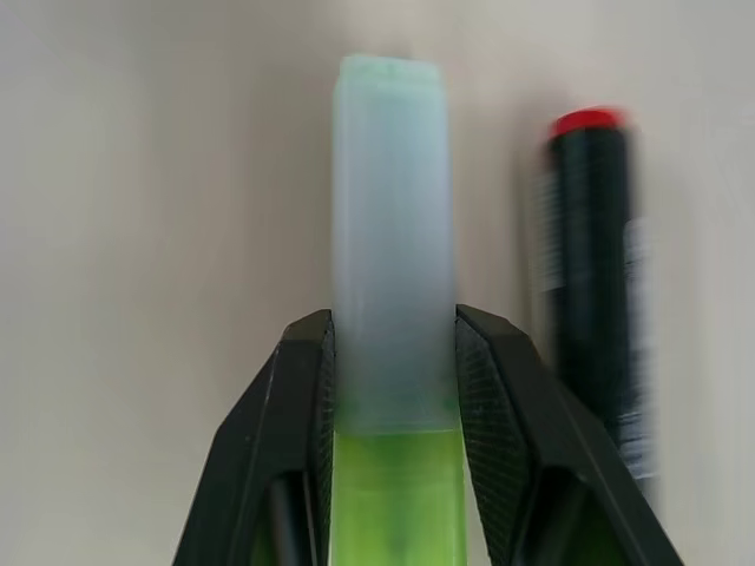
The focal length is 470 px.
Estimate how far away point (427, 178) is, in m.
0.094
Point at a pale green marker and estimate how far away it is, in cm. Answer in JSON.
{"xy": [396, 451], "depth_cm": 8.6}
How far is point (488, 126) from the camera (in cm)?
11.7
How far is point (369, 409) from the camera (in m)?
0.086
